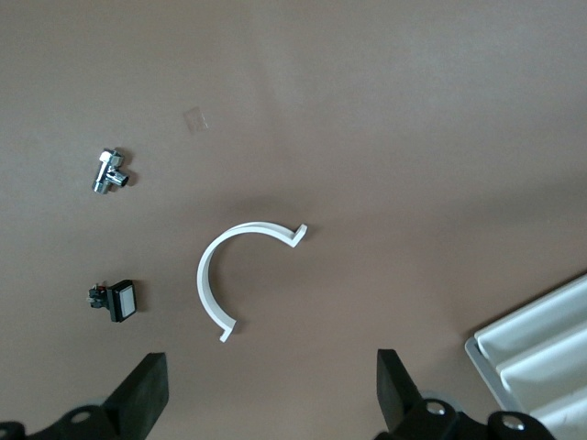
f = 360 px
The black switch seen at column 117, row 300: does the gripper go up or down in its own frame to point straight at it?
Move the gripper down.
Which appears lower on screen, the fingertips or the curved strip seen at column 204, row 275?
In the shot, the fingertips appear lower than the curved strip seen at column 204, row 275.
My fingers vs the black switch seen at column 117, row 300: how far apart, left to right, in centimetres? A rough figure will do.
Close to 23 centimetres to the left.
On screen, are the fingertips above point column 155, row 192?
No.
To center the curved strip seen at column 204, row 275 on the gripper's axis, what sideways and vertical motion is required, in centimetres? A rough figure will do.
You'd move 11 centimetres to the left and 3 centimetres down.
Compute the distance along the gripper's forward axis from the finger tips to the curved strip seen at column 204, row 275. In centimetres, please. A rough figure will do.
31 centimetres along the approach axis.
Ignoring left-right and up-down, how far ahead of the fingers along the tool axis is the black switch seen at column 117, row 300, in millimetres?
Around 309 millimetres to go.
